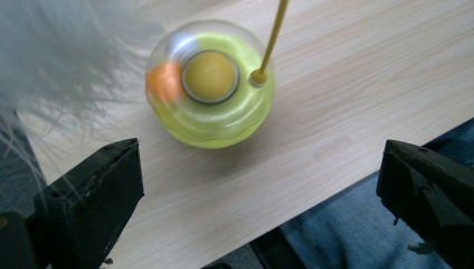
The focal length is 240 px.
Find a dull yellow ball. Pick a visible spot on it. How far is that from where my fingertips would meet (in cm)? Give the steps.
Where the fingertips would meet: at (257, 150), depth ≈ 11.4 cm
Dull yellow ball: at (209, 70), depth ≈ 15.3 cm
Ahead = object depth - fingertip depth = 15.3 - 11.4 = 3.9 cm
Right of the fingertips ≈ -2.7 cm
Down from the fingertips ≈ -4.8 cm
Distance = √(ahead² + right² + down²) = √(3.9² + (-2.7)² + (-4.8)²) = 6.7 cm
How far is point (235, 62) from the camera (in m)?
0.159
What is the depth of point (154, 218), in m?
0.194
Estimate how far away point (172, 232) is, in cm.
19.4
